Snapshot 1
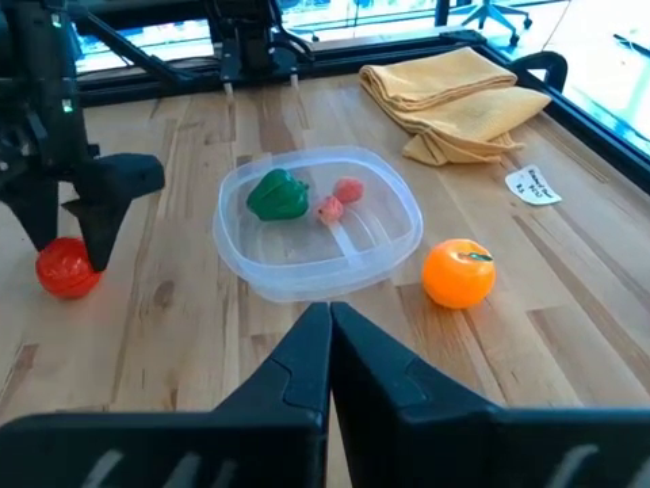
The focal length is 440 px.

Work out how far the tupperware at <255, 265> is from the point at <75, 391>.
164 mm
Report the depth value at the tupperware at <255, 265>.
361 mm
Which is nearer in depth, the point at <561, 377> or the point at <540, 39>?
the point at <561, 377>
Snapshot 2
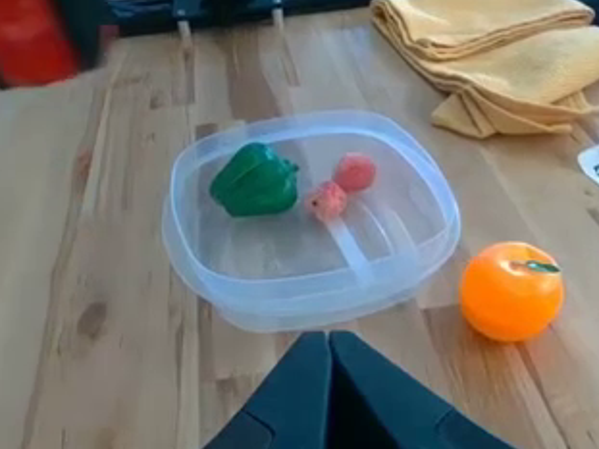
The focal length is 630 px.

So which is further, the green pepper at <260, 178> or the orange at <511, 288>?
the green pepper
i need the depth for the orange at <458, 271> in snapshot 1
331 mm
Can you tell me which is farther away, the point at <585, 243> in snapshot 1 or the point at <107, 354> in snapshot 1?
the point at <585, 243> in snapshot 1
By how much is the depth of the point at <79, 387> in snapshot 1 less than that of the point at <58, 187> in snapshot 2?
185 mm
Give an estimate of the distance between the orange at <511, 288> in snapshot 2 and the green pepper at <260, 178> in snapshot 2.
175 mm
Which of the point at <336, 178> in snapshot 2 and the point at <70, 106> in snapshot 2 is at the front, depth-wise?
the point at <336, 178> in snapshot 2
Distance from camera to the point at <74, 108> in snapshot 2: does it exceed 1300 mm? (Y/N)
N
